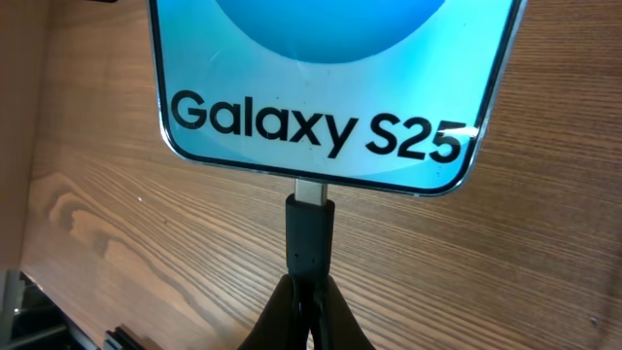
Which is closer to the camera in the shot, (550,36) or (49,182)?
(550,36)

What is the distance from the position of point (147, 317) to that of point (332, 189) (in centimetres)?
34.1

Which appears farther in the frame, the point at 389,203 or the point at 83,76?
the point at 83,76

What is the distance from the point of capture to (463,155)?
63mm

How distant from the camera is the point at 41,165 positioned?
0.636 meters

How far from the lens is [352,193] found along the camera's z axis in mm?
284

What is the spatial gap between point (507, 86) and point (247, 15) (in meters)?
0.228

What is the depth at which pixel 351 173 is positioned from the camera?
70 millimetres

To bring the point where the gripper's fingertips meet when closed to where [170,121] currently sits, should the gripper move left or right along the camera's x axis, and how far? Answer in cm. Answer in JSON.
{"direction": "left", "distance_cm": 3.2}

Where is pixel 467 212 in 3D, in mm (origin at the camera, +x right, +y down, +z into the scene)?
(120, 29, 236)

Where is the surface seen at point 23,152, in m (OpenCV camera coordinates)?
(-0.592, -0.046, 0.650)

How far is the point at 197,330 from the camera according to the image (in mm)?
383

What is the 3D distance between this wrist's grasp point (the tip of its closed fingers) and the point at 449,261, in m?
0.185

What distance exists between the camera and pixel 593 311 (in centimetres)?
19.7

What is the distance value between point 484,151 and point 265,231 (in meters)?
0.217

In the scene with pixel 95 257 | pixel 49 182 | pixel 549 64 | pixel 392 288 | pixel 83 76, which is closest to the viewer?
pixel 549 64

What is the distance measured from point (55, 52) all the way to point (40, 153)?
20.6 cm

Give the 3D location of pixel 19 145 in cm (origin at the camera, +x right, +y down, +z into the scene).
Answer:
(-59.4, -6.0, 64.4)

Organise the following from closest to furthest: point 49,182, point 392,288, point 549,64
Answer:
point 549,64 < point 392,288 < point 49,182

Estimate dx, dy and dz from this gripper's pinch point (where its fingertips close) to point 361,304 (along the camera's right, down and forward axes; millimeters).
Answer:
(47, 80, 181)

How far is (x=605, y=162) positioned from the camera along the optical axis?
0.196m

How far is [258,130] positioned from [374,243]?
22.4 cm

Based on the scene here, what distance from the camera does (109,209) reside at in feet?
1.628

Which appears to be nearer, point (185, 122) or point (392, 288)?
point (185, 122)

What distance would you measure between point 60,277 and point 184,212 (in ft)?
1.226

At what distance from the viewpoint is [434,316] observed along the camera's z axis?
24.5 centimetres

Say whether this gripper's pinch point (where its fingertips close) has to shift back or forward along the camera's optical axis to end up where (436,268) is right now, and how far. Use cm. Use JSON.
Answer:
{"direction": "forward", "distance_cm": 15.0}
